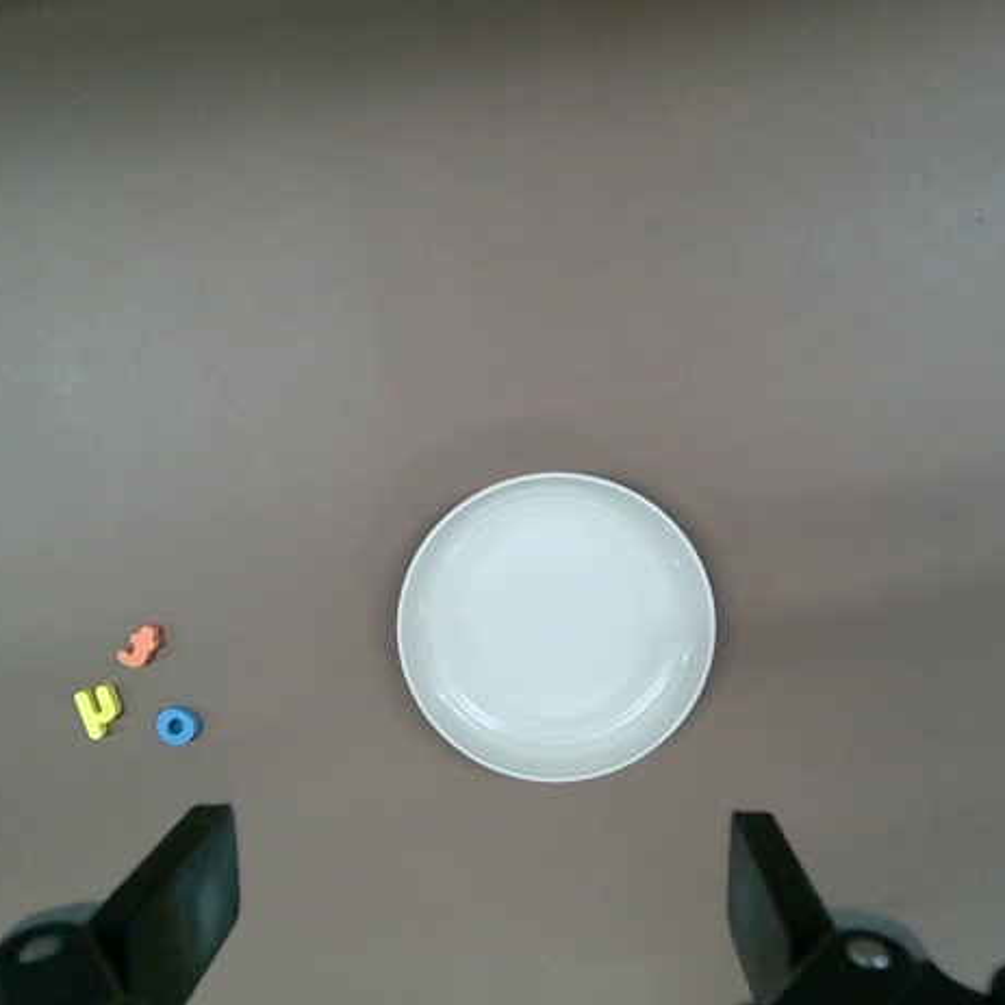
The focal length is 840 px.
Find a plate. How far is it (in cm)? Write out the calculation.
Position in the image: (556, 602)
Edges: (398, 627), (715, 627)
Size in the image = 715 - 398 = 317 px
True size ≈ 19.8 cm
Distance from the camera = focal length × true size / size in the image = 840 × 19.8 / 317 = 52.5 cm
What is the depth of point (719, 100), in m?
0.50
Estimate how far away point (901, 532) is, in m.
0.54
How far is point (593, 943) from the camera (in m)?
0.58
